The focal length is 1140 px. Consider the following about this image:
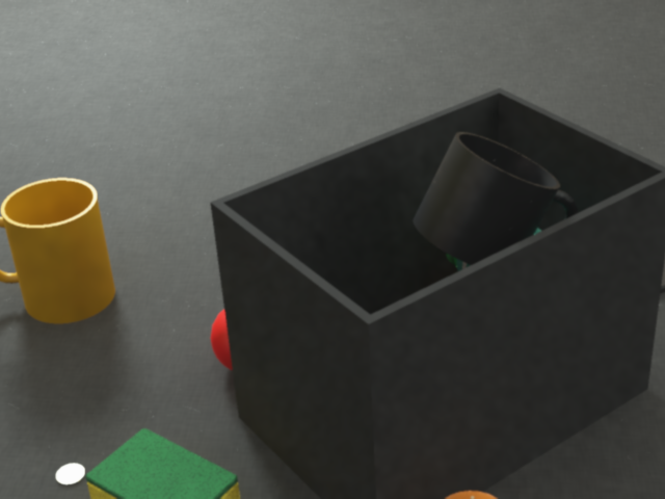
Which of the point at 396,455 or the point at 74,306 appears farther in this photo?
the point at 74,306

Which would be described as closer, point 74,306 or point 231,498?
point 231,498

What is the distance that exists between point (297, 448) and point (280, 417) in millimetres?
29

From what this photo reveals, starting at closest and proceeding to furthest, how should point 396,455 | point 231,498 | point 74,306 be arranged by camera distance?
point 396,455
point 231,498
point 74,306

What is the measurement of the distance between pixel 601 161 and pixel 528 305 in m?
0.167

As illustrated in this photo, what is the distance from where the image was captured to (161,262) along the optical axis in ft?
3.959

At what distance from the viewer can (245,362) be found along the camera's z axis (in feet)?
3.072

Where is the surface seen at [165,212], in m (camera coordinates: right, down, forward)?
(-0.188, -0.042, 1.291)

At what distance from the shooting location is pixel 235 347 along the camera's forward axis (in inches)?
37.14

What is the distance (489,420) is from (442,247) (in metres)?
0.138

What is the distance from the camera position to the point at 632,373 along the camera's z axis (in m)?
0.969

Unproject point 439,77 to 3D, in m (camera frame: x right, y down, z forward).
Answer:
(0.145, -0.234, 1.547)

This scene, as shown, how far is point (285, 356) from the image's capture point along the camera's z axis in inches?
34.08

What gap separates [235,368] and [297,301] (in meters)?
0.171

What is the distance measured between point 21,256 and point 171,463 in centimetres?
30.4

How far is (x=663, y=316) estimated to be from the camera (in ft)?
3.551

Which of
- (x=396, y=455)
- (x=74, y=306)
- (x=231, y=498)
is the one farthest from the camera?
(x=74, y=306)

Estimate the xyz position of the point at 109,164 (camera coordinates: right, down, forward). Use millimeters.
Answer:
(-270, -103, 1391)

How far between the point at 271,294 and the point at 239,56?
0.857 m

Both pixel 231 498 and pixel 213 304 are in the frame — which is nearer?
pixel 231 498

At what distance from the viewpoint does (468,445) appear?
2.842 feet

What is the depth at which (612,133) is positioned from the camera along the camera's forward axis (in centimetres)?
139.0

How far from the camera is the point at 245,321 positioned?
2.968 ft
